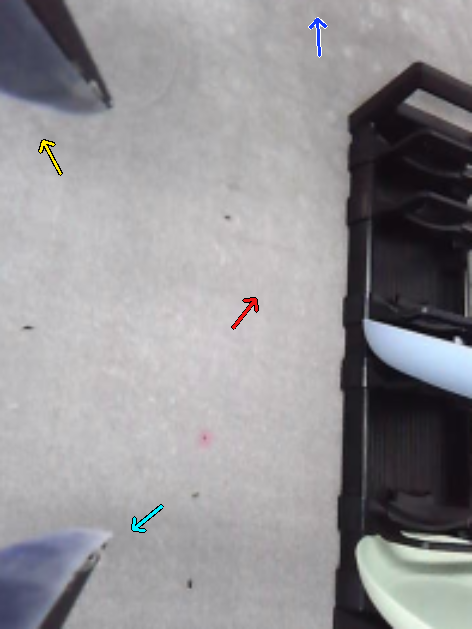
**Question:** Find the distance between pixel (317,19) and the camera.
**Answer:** Somewhere near 52.1 centimeters.

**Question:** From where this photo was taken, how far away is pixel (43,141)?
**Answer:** It's roughly 38.4 centimeters from the lens.

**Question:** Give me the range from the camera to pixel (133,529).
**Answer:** Roughly 35.9 centimeters.

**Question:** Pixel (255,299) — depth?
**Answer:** Somewhere near 43.4 centimeters.

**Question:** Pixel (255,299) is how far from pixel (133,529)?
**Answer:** That's roughly 17.6 centimeters.

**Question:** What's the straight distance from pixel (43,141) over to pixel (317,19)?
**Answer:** I get 27.1 centimeters.

